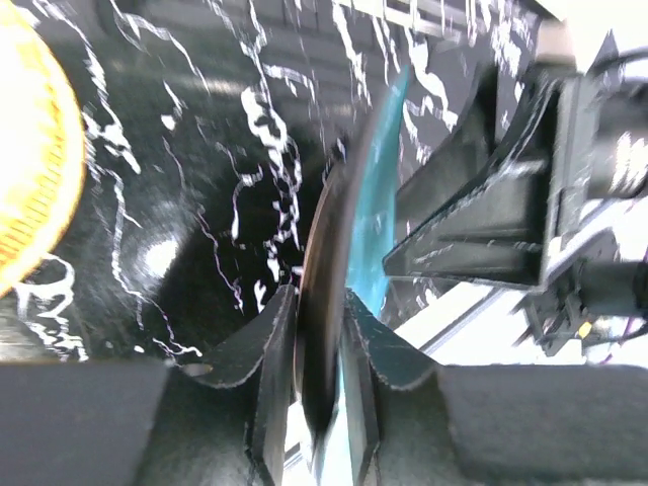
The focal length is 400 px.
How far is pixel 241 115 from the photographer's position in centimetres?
26.2

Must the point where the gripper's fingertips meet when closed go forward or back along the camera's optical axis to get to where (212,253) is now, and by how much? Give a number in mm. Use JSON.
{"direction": "forward", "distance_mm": 96}

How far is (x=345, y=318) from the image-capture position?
11.5 cm

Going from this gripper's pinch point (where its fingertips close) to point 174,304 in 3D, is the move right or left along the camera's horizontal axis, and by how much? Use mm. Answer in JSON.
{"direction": "left", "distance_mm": 87}

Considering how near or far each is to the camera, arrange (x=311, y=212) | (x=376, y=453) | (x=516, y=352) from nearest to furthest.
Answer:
1. (x=376, y=453)
2. (x=311, y=212)
3. (x=516, y=352)

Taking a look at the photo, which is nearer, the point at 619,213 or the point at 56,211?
the point at 56,211

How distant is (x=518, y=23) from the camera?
43.0 centimetres

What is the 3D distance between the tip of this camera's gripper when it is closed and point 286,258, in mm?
124

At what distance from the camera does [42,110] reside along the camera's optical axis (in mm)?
180

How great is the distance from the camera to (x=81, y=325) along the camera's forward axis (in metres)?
0.208

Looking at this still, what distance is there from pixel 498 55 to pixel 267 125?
11.11 inches

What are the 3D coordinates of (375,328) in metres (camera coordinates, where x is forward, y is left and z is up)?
(0.101, -0.013, -0.021)

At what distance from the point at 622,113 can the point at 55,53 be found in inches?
11.64

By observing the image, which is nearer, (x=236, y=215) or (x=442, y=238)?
(x=442, y=238)

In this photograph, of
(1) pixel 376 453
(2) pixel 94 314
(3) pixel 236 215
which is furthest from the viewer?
(3) pixel 236 215

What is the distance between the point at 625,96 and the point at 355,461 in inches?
8.71

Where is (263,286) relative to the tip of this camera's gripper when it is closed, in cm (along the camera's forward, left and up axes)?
(11.1, 3.9, -0.7)

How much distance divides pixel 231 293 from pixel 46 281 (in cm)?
9.8

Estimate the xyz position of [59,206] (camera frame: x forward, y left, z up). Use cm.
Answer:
(18.2, 12.4, 1.9)

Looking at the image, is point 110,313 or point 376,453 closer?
point 376,453

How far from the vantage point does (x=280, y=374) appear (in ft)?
0.301

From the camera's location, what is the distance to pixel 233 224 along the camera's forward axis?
25.3 centimetres

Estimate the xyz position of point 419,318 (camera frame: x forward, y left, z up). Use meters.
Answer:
(0.325, -0.078, -0.059)

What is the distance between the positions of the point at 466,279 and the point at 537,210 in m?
0.049

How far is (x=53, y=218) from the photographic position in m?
0.180

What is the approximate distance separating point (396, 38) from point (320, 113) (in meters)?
0.112

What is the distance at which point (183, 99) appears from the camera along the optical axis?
243 millimetres
